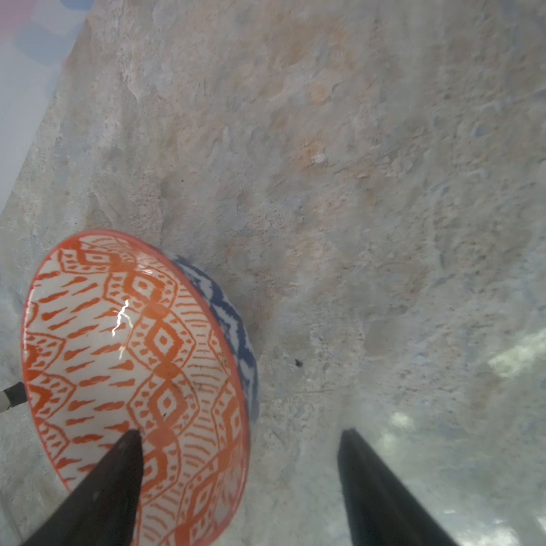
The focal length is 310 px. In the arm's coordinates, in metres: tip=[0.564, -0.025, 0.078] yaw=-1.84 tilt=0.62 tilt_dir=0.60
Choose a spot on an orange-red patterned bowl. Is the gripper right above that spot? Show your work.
Orange-red patterned bowl: at (128, 357)
Spot straight below the gripper: (236, 448)
Offset right in the image ≈ -0.087 m
Offset up in the image ≈ 0.001 m
Image right, in the arm's axes = (cos(yaw), sin(yaw)) = (cos(-1.84), sin(-1.84)) = (-0.266, -0.964)
Image up, in the arm's axes = (-sin(yaw), cos(yaw)) = (0.964, -0.266)
Move = offset right · image right + offset up · image up = -0.087 · (-0.266, -0.964) + 0.001 · (0.964, -0.266) = (0.024, 0.084) m
Target = tip + move = (0.564, -0.025) + (0.024, 0.084) = (0.588, 0.059) m
Length of the move = √(0.024² + 0.084²) = 0.087 m
Lined up (within 0.02 m)? 0.087 ≥ 0.02, so no
